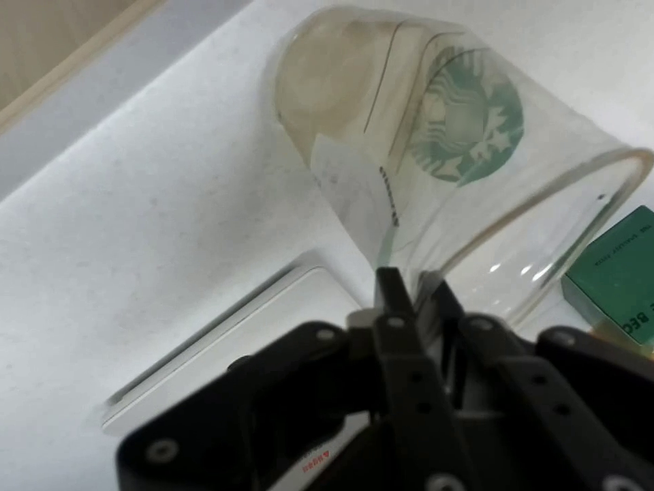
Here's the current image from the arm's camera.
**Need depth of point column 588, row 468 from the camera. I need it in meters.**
~0.073 m

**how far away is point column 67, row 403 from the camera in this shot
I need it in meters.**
~0.328 m

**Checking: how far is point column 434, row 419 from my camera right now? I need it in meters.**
~0.085 m

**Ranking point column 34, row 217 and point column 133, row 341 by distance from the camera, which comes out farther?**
Point column 133, row 341

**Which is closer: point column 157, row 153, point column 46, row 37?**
Point column 157, row 153

